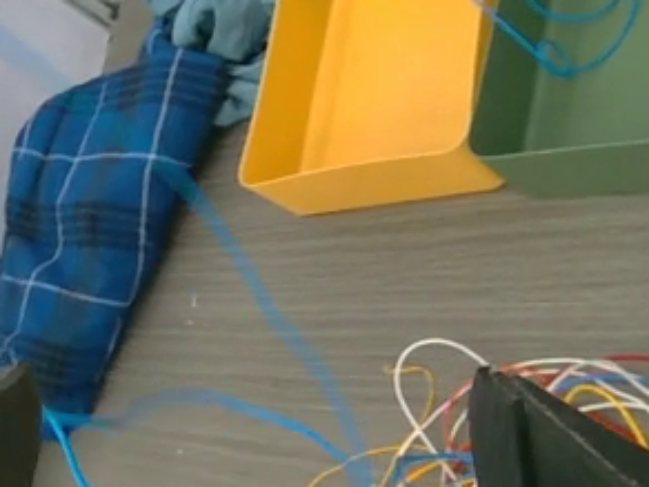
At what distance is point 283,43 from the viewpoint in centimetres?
64.6

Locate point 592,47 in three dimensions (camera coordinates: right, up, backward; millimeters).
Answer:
(157, 115, -529)

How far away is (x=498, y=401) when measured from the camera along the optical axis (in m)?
0.14

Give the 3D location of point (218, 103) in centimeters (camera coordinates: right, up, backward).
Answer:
(-8.6, 11.2, -70.6)

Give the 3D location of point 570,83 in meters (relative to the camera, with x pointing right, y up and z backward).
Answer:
(0.145, 0.094, -0.530)

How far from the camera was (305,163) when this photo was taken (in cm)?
64.9

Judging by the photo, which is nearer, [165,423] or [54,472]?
[165,423]

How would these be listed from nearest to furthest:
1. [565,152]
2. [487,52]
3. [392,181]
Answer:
[565,152] < [487,52] < [392,181]

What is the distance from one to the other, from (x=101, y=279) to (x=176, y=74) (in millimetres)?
174

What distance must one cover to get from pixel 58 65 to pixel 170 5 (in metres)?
0.27

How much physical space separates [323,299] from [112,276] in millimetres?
195

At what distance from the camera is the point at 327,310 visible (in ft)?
1.92

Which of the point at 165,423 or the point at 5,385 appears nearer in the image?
the point at 5,385

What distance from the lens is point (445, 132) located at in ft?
1.89

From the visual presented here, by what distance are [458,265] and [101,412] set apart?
33.9 cm

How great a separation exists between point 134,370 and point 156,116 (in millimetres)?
204

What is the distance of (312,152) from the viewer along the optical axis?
2.131 ft

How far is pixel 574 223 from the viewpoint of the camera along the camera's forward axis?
0.49 m

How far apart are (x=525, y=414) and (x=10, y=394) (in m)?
0.08

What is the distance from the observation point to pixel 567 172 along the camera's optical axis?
467mm

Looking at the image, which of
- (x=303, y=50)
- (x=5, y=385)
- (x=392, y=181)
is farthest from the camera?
(x=303, y=50)

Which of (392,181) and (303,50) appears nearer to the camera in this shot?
(392,181)

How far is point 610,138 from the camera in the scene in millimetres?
499
